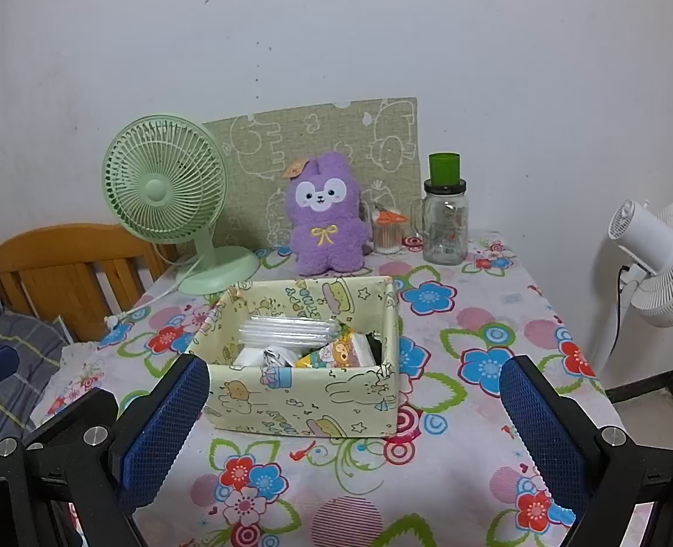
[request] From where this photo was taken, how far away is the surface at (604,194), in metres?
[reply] 0.638 m
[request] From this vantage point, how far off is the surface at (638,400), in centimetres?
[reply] 94.1 cm
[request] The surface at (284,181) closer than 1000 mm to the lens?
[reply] yes
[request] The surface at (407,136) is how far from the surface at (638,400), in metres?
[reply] 1.274 m
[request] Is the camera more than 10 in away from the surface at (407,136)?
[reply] yes
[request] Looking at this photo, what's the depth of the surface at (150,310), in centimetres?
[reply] 58.5 cm
